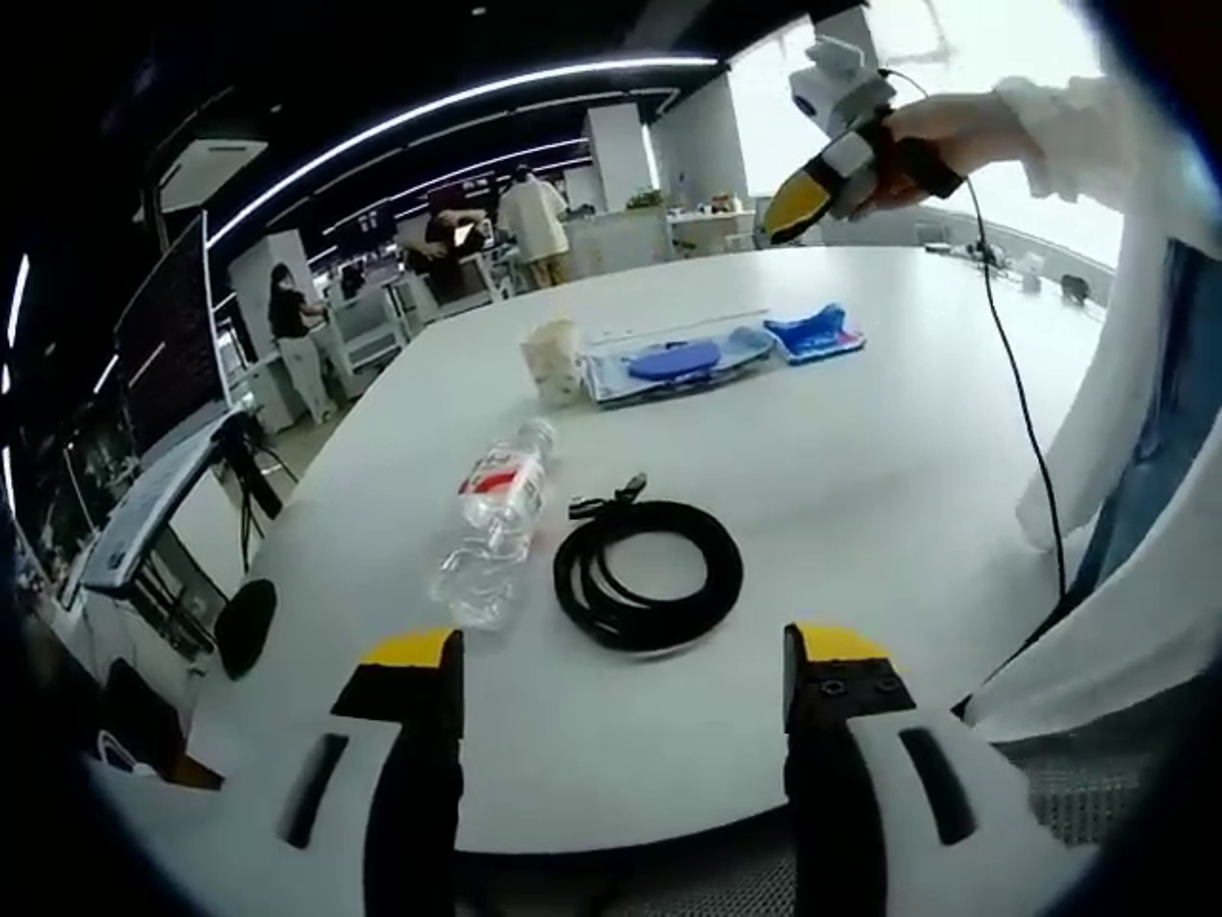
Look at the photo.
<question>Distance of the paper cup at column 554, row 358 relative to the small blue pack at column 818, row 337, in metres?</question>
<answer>~0.323 m.</answer>
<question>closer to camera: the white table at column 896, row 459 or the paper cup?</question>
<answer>The white table.</answer>
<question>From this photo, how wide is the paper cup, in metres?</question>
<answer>~0.056 m.</answer>
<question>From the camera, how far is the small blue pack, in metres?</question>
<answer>~0.450 m.</answer>
